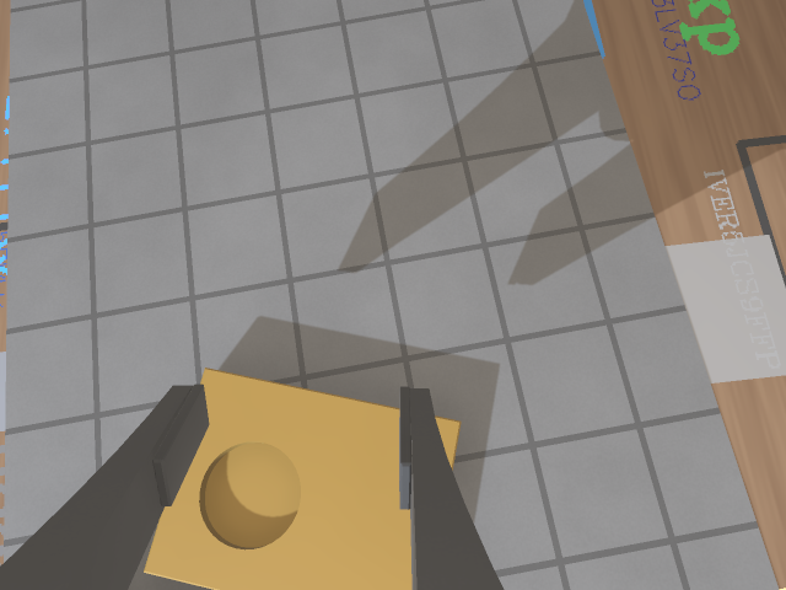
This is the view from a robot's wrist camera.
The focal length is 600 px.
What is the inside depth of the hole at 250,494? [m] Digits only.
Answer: 0.005
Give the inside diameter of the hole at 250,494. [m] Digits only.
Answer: 0.029
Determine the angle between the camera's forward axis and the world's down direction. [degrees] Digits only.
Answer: 17
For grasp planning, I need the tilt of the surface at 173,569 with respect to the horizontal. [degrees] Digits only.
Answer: 0
